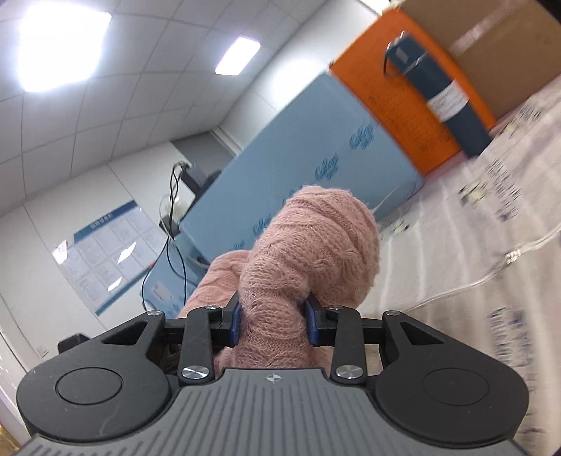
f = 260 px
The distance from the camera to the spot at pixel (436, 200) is 31.5 centimetres.
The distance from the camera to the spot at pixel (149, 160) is 309.6 centimetres.
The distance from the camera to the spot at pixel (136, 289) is 221.7 centimetres.
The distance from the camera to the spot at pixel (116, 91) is 181.7 centimetres.
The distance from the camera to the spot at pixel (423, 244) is 26.2 centimetres.
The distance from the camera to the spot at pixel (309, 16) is 288.6 centimetres.
